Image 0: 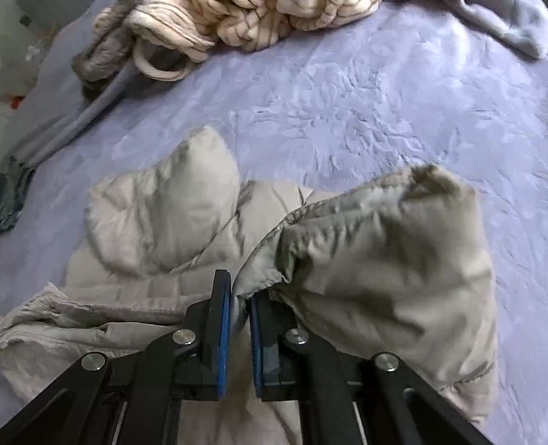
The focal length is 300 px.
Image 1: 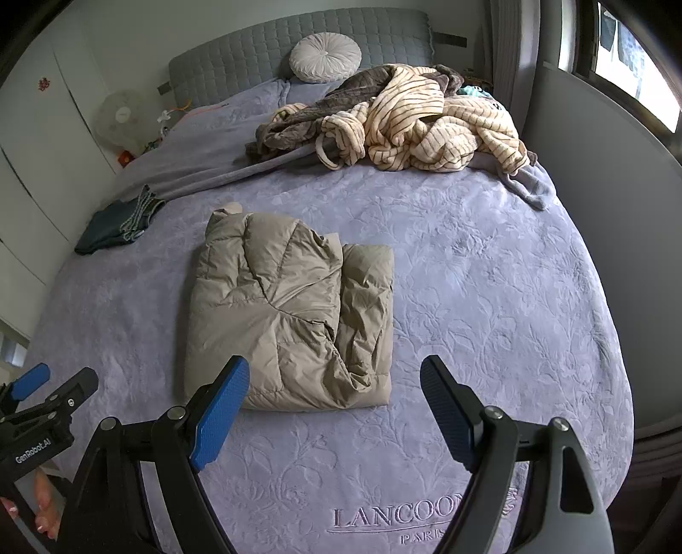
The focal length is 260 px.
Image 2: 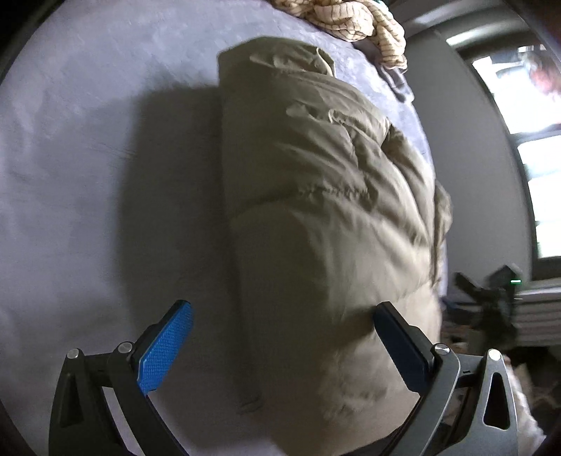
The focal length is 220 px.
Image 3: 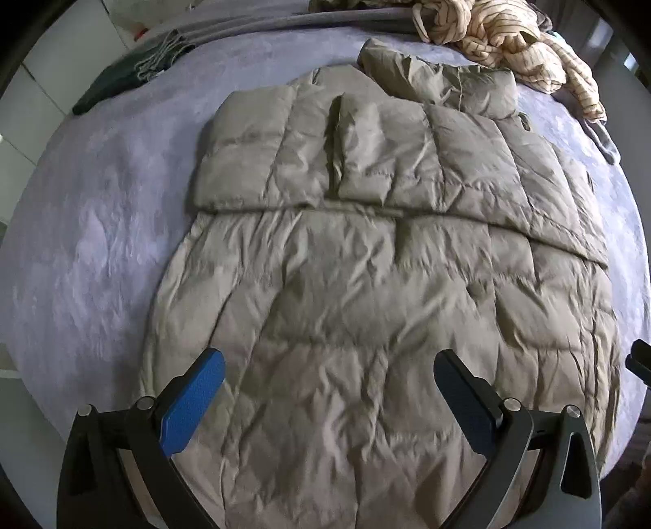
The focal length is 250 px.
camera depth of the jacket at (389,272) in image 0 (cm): 10
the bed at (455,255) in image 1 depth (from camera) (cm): 42
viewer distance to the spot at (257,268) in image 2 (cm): 13
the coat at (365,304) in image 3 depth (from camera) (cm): 17
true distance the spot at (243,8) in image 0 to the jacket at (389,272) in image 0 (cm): 38
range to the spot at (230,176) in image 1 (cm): 62
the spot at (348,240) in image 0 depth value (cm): 10
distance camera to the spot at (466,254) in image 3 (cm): 18
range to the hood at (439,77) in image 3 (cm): 22
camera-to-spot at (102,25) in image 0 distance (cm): 33
